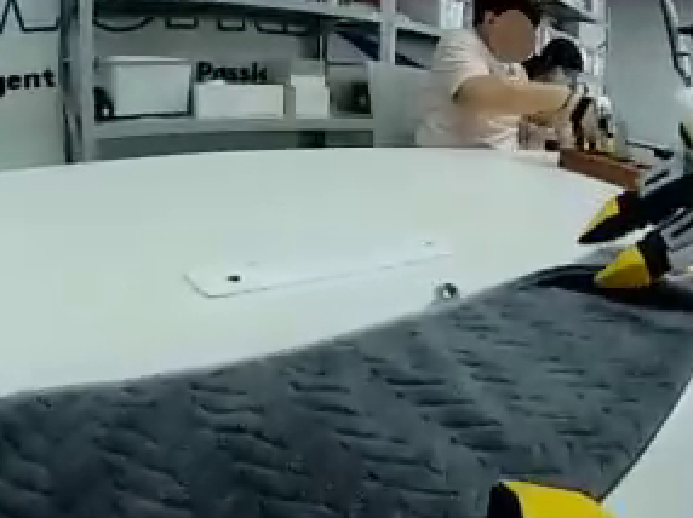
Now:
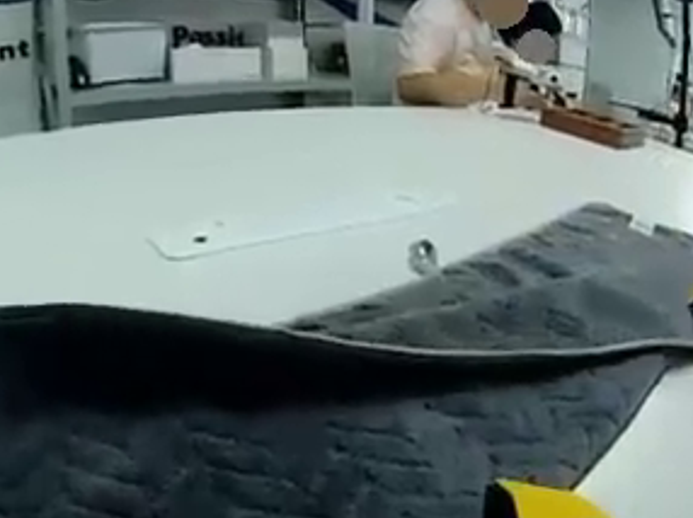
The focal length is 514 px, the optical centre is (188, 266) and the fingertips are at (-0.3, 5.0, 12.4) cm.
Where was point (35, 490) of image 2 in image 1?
[88, 514]
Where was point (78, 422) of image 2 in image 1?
[130, 451]
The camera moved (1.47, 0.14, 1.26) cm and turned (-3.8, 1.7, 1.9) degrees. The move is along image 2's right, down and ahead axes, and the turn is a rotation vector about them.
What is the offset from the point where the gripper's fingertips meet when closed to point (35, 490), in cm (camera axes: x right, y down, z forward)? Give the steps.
In image 1: (88, 514)
Lens distortion: too large to triangulate
Estimated depth ≈ 16.2 cm
Right of the camera ≈ -5.4 cm
Down from the camera ≈ 7.8 cm
Offset = (right, down, depth) - fingertips = (-5.4, 7.8, 16.2) - (-0.3, 5.0, 12.4) = (-5.1, 2.8, 3.8) cm
Would the fingertips close on that exact spot? no
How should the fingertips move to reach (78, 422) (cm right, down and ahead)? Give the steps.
In image 1: (130, 451)
Lens distortion: small
Corrected for the turn = (130, 451) rotated by (3.8, -1.7, -1.9) degrees = (121, 416)
Disparity in x = 121 - 78 = 43 px
Pixels from centre = 121 - 188 = -67 px
Depth = (focal length × move right - pixels from centre × move ahead) / disparity = (514 × 1.47 - (-67) × 1.26) / 43 = (755.58 - (-84.42)) / 43 = 840 / 43 = 19.5 cm
Right of the camera ≈ -4.4 cm
Down from the camera ≈ 6.2 cm
Offset = (right, down, depth) - fingertips = (-4.4, 6.2, 19.5) - (-0.3, 5.0, 12.4) = (-4.1, 1.2, 7.1) cm
Would the fingertips close on that exact spot? no
